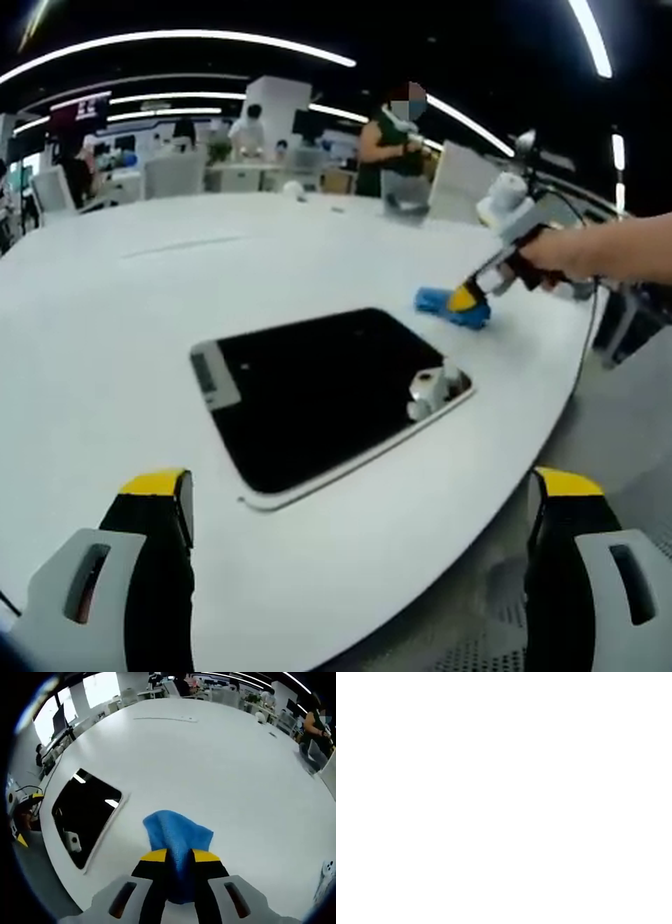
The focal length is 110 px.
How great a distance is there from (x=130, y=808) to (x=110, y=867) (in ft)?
0.308

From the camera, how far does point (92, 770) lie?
0.699 ft

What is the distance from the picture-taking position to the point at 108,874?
10.7cm

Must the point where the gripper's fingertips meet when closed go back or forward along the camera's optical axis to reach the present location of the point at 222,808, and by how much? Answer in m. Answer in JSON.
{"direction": "forward", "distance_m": 0.022}

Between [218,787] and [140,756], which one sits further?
[140,756]

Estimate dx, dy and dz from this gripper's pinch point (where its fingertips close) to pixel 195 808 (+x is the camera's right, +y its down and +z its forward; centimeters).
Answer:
(1.7, -4.4, 2.4)

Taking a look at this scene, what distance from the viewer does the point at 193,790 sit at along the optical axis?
0.167 metres

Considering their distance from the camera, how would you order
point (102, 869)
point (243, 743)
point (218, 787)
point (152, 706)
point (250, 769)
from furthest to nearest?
point (152, 706) → point (243, 743) → point (250, 769) → point (218, 787) → point (102, 869)

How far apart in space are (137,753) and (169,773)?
10.3 cm

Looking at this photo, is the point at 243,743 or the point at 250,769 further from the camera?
the point at 243,743

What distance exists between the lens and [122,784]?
18.0cm

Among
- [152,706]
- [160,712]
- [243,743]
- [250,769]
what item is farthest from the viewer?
[152,706]

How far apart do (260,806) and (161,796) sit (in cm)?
16.5

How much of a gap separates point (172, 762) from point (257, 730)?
1.581 ft

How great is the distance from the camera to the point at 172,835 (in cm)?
11.0

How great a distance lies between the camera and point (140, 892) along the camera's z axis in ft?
0.147

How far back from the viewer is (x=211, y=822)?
140 millimetres

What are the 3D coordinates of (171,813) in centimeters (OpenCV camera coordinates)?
(-0.4, 1.5, 12.8)

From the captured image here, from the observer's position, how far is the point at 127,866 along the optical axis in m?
0.114

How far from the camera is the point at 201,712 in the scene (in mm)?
389

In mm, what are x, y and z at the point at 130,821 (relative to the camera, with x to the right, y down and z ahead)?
(-63, 30, 146)

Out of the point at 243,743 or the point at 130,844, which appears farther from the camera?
the point at 243,743

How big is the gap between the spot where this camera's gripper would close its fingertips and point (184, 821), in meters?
0.031

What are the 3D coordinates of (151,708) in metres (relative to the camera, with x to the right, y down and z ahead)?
(-0.143, -0.554, 0.481)

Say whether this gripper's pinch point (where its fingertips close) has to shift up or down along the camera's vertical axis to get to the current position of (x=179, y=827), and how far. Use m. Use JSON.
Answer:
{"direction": "up", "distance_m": 0.026}

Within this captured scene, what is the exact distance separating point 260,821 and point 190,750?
0.193m

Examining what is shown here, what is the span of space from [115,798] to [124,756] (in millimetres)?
118
